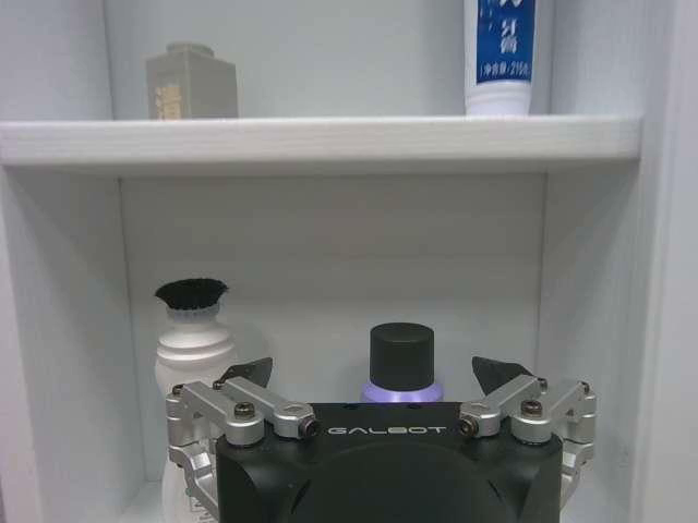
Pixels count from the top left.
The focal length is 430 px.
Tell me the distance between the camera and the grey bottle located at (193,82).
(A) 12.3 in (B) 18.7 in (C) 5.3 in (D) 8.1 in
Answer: D
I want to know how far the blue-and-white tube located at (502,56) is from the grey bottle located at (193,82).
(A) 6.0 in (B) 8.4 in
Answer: A
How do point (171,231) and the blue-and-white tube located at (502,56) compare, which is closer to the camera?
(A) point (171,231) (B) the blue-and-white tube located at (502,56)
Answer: B
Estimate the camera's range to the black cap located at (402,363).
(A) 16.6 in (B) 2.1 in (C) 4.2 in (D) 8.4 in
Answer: D
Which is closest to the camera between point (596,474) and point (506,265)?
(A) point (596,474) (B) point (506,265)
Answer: A
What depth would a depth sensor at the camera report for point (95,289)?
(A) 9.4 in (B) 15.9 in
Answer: A
